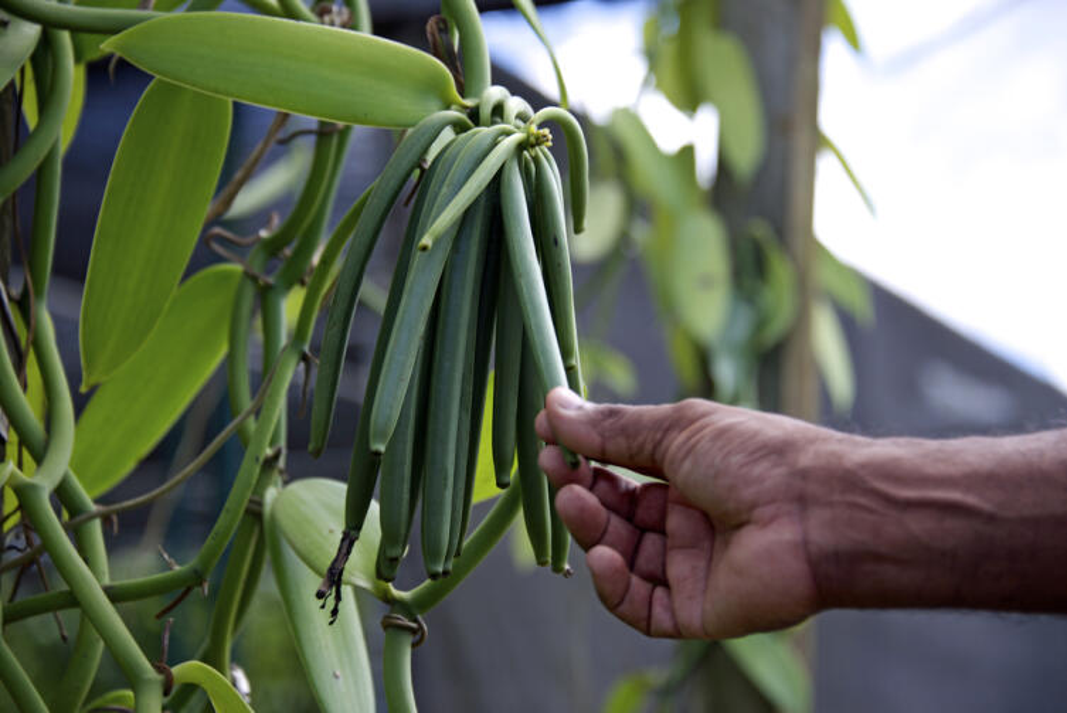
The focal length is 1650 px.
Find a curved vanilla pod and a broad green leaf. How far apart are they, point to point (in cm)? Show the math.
Curved vanilla pod: pixel (407, 251), depth ≈ 62.1 cm
Broad green leaf: pixel (291, 67), depth ≈ 62.8 cm
Difference in the image plane ≈ 8.4 cm
Depth difference = 62.8 − 62.1 = 0.7 cm
Straight-line distance = √(difference in the image plane² + depth difference²) = √(8.4² + 0.7²) = 8.4 cm
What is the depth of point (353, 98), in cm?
62.8
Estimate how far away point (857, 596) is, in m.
0.63
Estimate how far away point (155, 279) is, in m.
0.78
